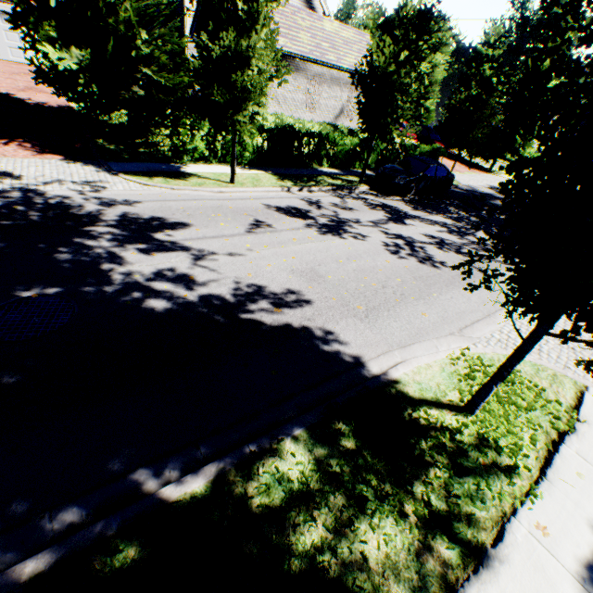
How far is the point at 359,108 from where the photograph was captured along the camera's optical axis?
13.1 m

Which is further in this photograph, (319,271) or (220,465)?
(319,271)

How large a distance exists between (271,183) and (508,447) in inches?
450

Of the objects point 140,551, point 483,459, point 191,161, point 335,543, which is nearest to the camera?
point 140,551

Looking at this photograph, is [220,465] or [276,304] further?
[276,304]

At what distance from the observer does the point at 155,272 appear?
19.6 ft

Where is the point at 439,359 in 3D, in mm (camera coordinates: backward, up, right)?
(-5176, -1108, 2499)

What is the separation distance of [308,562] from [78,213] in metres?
8.62

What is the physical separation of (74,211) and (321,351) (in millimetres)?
7220

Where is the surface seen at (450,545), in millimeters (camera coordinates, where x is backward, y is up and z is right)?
(-2889, -2424, 1503)

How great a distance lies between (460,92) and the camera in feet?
99.0

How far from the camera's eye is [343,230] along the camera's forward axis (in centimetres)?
970

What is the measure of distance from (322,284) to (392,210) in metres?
7.57

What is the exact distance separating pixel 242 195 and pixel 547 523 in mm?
10953

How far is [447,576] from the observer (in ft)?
8.98

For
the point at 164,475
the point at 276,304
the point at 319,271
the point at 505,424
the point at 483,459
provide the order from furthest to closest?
the point at 319,271 → the point at 276,304 → the point at 505,424 → the point at 483,459 → the point at 164,475

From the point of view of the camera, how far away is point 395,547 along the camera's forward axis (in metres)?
2.85

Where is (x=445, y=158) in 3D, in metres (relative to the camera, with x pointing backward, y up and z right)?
(-28.11, 13.04, 14.10)

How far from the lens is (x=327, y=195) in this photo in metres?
12.9

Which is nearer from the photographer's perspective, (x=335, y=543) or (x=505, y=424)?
(x=335, y=543)

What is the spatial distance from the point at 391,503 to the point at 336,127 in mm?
20735

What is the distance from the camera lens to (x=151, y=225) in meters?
7.62

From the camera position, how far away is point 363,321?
19.3 feet
